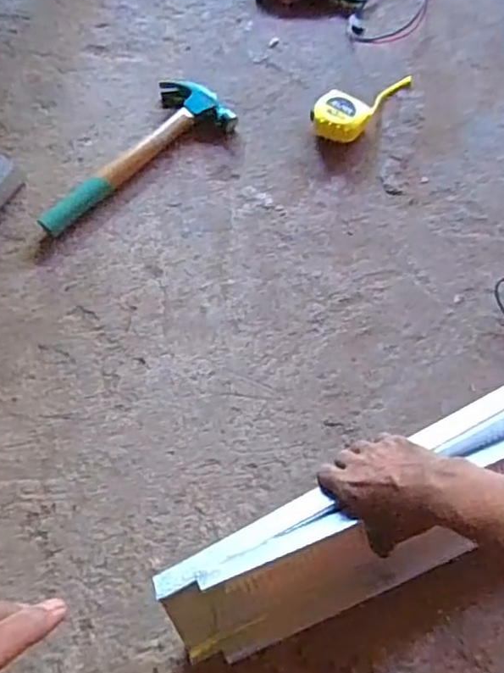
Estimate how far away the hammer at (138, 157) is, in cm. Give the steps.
Opposite edges: (37, 222), (229, 108)
Actual span across the line of sight ≈ 27.9 cm
Span in the image = √((229 − 37)² + (222 − 108)²) = 223 px
Focal length ≈ 630 px
Distance = focal length × actual span / span in the image = 630 × 27.9 / 223 = 78.8 cm
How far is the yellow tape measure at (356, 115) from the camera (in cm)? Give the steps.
Opposite edges: (314, 103), (410, 86)
Actual span across the line of sight ≈ 12.5 cm
Span in the image = √((410 − 314)² + (103 − 86)²) = 97 px
Distance = focal length × actual span / span in the image = 630 × 12.5 / 97 = 81.2 cm
